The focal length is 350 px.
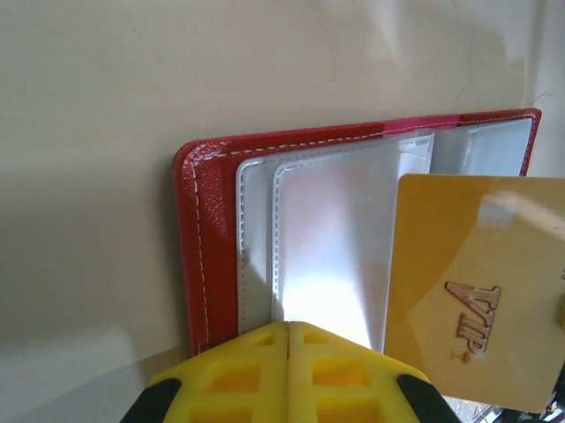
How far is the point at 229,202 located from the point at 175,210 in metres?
0.01

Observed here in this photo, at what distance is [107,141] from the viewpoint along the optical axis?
61 millimetres

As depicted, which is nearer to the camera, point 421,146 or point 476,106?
point 421,146

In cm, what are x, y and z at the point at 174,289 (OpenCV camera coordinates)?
(-2.5, 1.8, 7.8)

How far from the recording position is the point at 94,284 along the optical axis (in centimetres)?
6.8

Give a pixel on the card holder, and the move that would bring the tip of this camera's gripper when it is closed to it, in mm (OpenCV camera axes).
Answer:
[207,247], offset (-17, -27, -22)

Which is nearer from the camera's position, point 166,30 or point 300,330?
point 166,30

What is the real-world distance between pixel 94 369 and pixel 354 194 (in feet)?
0.24

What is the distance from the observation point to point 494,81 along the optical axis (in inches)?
5.07

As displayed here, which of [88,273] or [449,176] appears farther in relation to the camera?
[449,176]

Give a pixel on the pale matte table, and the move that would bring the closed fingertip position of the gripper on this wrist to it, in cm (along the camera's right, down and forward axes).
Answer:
(177, 70), offset (-2.1, -6.1, -2.9)

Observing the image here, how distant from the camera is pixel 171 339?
0.08m

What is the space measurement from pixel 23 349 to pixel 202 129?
0.05 meters

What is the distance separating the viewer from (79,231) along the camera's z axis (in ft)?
0.21

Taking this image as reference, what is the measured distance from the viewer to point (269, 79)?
76 millimetres

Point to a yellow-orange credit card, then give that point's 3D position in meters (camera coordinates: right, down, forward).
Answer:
(472, 291), at (0.057, 0.024, 0.104)

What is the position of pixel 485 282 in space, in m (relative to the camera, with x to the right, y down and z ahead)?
(0.060, 0.021, 0.101)

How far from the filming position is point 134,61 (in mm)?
60

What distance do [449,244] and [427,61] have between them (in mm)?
56

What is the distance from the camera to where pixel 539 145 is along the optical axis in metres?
0.17
